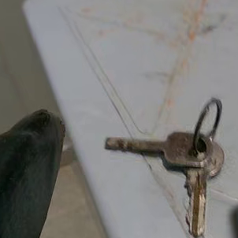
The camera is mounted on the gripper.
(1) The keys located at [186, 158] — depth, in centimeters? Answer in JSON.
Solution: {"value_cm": 14.3}
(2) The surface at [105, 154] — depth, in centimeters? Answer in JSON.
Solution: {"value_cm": 15.2}
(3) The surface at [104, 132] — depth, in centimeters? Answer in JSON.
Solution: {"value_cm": 16.2}
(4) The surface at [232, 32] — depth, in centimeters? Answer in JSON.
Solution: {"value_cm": 22.7}
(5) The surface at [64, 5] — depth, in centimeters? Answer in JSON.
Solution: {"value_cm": 26.5}
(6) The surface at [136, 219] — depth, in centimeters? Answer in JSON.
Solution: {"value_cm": 12.8}
